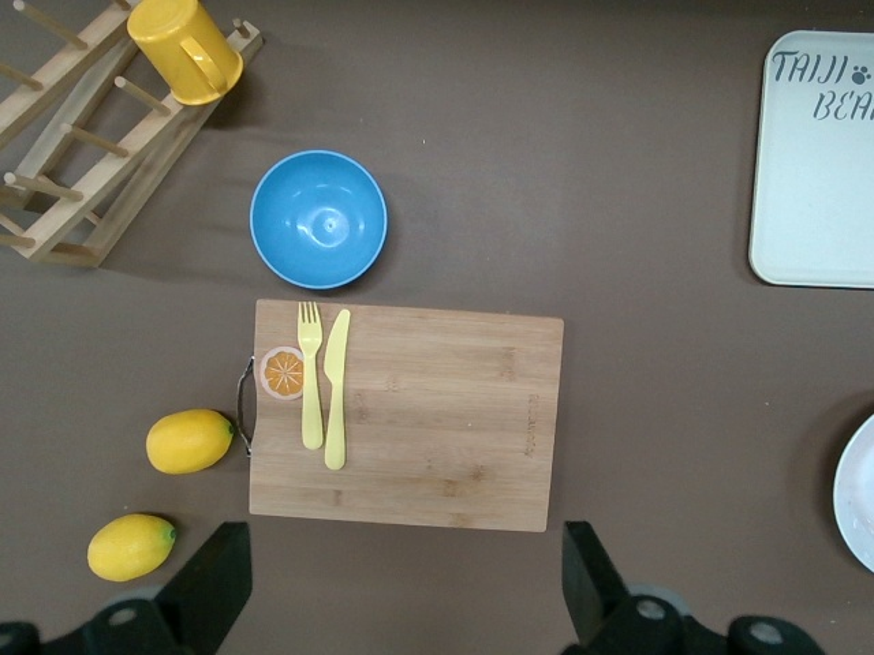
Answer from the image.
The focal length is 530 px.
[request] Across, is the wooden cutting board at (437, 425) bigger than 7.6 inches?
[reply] Yep.
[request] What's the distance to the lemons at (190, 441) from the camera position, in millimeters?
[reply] About 530 millimeters.
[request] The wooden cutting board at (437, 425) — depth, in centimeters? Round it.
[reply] About 57 centimeters.
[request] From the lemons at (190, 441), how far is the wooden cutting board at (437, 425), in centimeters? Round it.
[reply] About 25 centimeters.
